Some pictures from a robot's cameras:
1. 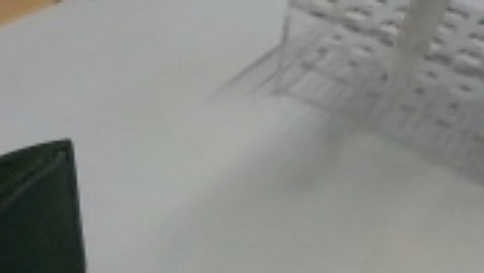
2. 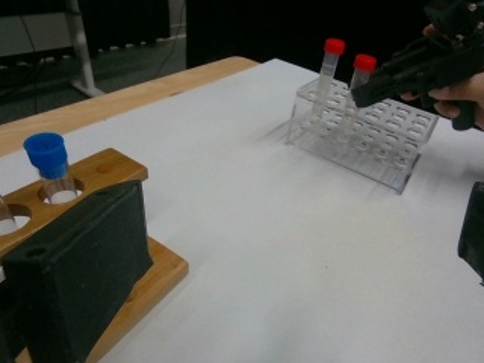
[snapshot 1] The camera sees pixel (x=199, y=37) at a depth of 45.5 centimeters.
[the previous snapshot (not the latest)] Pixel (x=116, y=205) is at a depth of 31.6 centimeters.
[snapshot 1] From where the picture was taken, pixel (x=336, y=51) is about 36.7 centimeters away.
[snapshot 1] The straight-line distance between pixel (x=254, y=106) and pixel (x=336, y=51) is 6.6 centimeters.
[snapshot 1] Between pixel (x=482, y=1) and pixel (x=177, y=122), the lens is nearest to pixel (x=177, y=122).
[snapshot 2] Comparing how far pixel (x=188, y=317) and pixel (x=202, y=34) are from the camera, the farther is pixel (x=202, y=34).
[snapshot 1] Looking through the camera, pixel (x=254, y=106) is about 39.3 centimeters away.
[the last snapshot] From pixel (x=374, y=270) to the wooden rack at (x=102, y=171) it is 22.2 centimeters.
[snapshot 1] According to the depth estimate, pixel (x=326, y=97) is 39.1 centimeters from the camera.
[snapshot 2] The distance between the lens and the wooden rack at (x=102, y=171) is 20.4 centimeters.
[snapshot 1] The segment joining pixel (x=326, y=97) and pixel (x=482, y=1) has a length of 25.9 centimeters.
